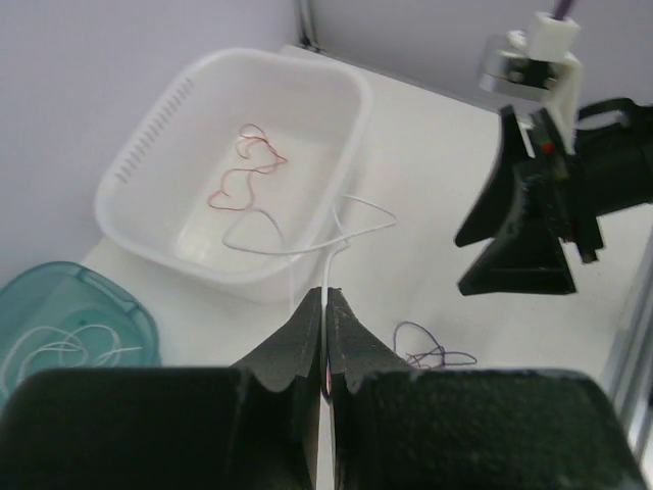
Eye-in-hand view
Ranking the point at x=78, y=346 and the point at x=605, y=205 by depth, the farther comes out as the point at x=78, y=346.
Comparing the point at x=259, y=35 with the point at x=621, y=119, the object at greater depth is the point at x=259, y=35.
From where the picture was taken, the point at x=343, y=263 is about 57 cm away.
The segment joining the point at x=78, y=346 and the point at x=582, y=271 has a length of 69 cm.
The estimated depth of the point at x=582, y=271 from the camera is 53 cm.
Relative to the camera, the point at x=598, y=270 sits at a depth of 53 cm.
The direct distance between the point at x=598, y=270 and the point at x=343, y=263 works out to 34 cm.
